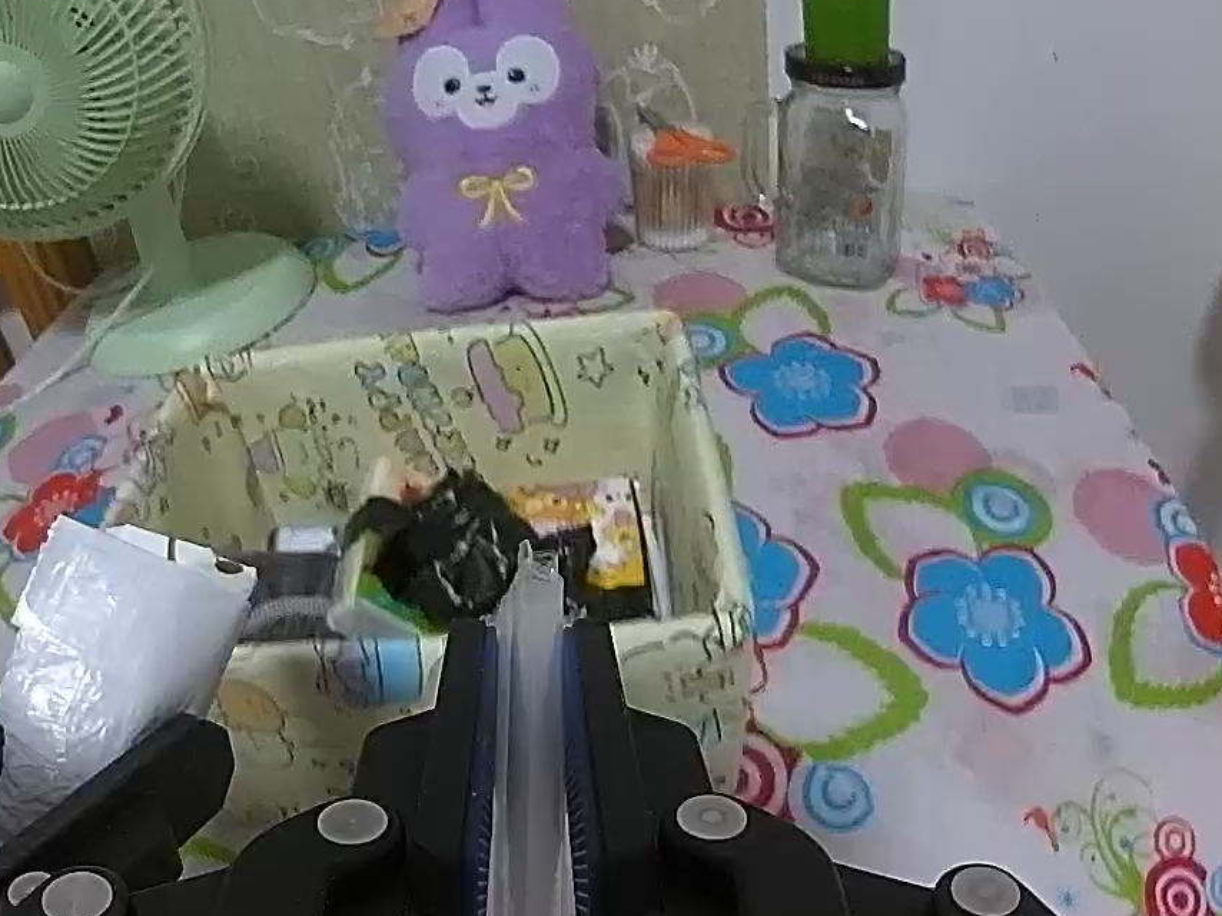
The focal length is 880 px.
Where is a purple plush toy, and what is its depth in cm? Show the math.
Location: (510, 191)
Edge pixels: (395, 148), (592, 126)
Apparent size = √((592 − 395)² + (148 − 126)²) = 198 px
True size ≈ 12.3 cm
Depth = focal length × true size ÷ apparent size = 880 × 12.3 ÷ 198 = 54.7 cm
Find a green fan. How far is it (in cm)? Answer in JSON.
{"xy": [32, 49], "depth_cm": 36.7}
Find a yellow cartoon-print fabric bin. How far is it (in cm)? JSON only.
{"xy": [271, 435], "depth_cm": 35.0}
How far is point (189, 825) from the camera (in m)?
0.121
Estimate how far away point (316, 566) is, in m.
0.316
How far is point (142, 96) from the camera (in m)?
0.405
